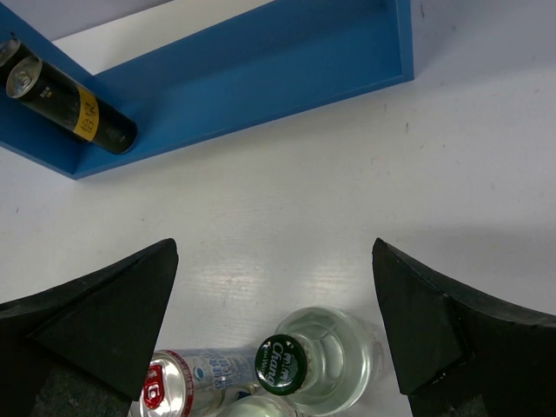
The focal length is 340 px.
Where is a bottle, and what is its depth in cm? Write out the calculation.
Location: (321, 360)
Endpoints: (279, 325), (357, 398)
Span in pixels = √((357 - 279)² + (398 - 325)²) = 107 px
True span ≈ 6.0 cm
Distance = focal length · true span / span in pixels = 340 · 6.0 / 107 = 19.1 cm
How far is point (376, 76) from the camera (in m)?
0.385
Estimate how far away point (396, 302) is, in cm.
11.5
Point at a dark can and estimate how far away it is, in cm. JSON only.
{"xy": [14, 51], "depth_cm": 39.5}
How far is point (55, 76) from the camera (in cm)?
37.6
